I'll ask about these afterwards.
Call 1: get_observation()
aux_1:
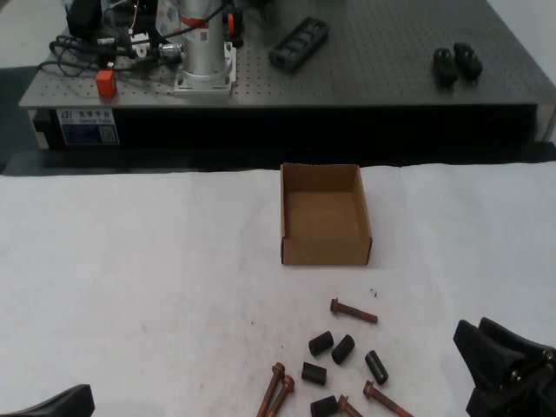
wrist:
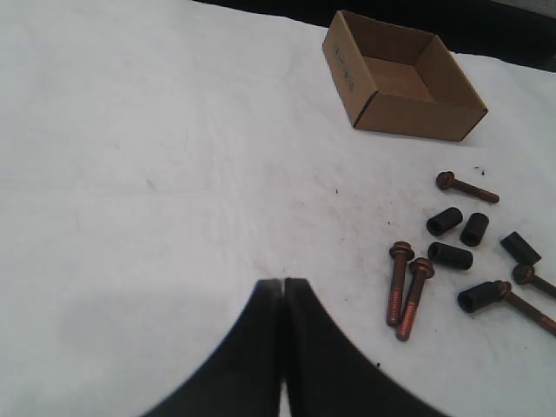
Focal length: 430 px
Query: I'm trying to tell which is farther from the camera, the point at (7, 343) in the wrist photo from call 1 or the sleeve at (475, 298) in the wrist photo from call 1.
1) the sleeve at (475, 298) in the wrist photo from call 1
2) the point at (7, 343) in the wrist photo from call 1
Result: 1) the sleeve at (475, 298) in the wrist photo from call 1
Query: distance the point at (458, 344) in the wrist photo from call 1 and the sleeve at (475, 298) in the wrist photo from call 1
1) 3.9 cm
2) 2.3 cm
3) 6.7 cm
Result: 1) 3.9 cm
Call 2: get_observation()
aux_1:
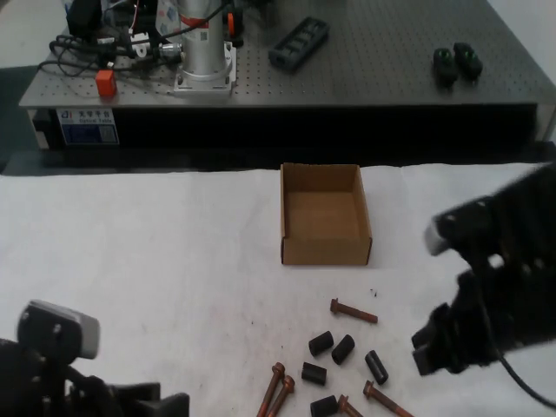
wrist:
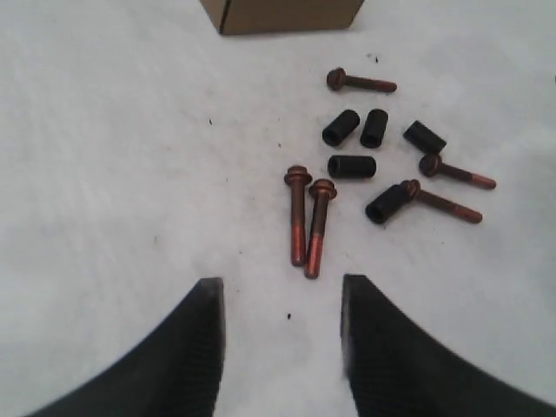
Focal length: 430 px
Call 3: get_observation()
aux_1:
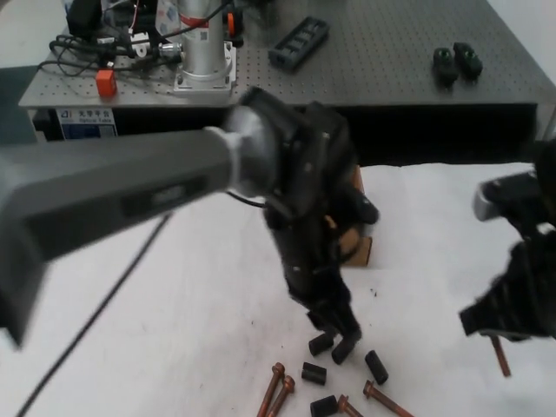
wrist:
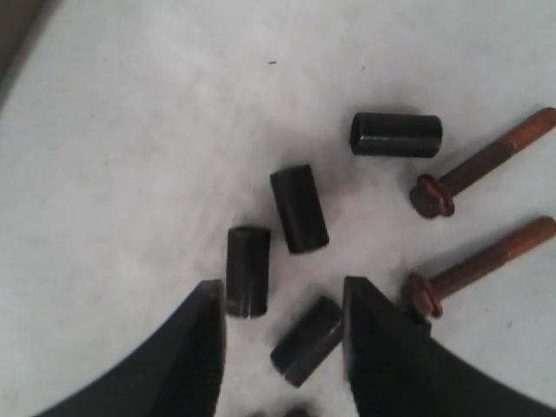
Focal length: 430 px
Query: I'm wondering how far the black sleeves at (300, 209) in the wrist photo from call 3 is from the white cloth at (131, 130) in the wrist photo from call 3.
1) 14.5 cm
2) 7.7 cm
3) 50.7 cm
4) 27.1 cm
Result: 2) 7.7 cm
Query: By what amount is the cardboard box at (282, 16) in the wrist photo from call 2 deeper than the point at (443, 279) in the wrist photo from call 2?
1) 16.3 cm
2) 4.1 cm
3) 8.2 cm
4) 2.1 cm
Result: 3) 8.2 cm
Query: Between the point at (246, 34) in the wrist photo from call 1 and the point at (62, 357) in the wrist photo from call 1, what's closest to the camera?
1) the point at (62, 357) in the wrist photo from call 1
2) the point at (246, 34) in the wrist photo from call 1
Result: 1) the point at (62, 357) in the wrist photo from call 1
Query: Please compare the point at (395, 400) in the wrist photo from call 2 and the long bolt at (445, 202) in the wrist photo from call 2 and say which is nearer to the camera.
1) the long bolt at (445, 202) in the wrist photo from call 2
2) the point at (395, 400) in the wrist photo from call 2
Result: 2) the point at (395, 400) in the wrist photo from call 2
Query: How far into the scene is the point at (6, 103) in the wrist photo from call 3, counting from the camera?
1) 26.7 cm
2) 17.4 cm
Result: 2) 17.4 cm
